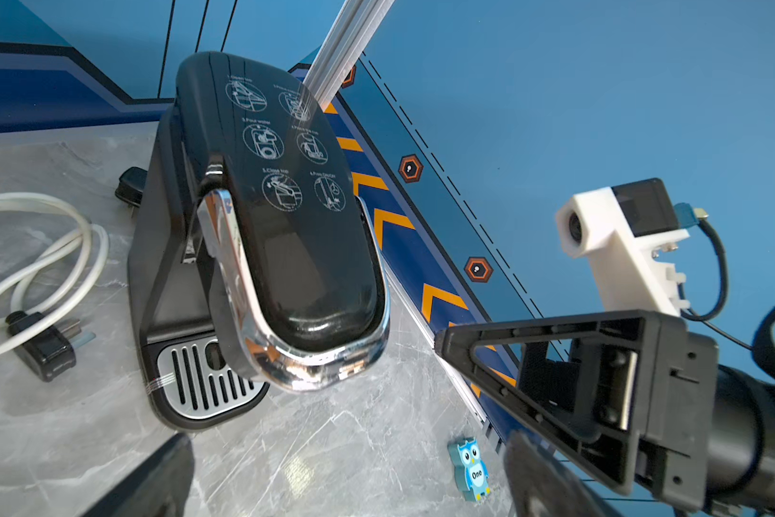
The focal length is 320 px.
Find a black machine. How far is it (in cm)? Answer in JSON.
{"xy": [262, 303], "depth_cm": 14.5}
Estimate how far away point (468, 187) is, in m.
0.505
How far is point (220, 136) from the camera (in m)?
0.165
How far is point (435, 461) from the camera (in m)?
0.454
